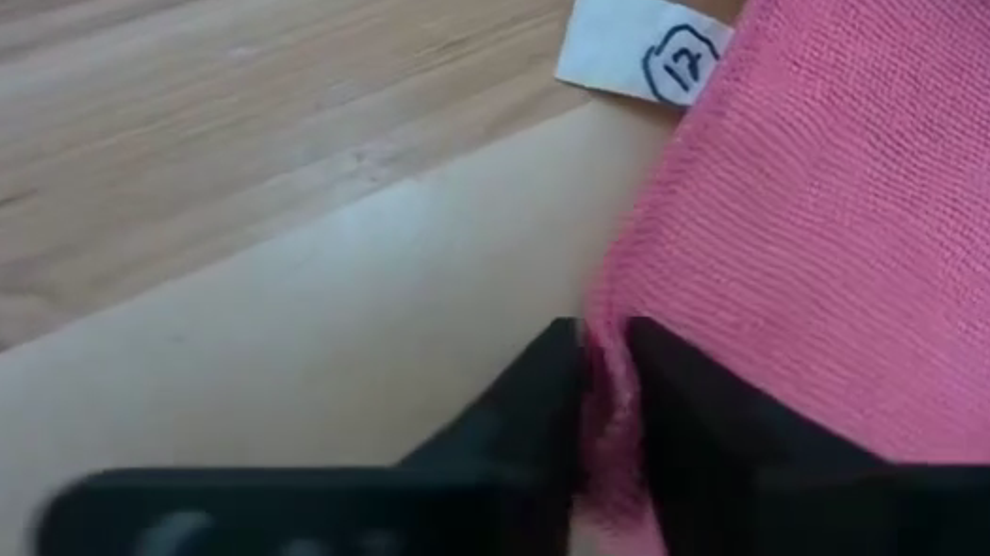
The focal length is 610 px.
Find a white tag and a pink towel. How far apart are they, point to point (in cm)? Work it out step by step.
White tag: pixel (642, 48), depth: about 11.1 cm
Pink towel: pixel (872, 234), depth: about 11.3 cm
Offset in the image plane: about 5.5 cm
Depth offset = 11.3 - 11.1 = 0.2 cm
Total distance = sqrt(offset in the image plane^2 + depth offset^2) = sqrt(5.5^2 + 0.2^2) = 5.5 cm
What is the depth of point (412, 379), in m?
0.095
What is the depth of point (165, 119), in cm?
9.4
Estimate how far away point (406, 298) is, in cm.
9.7
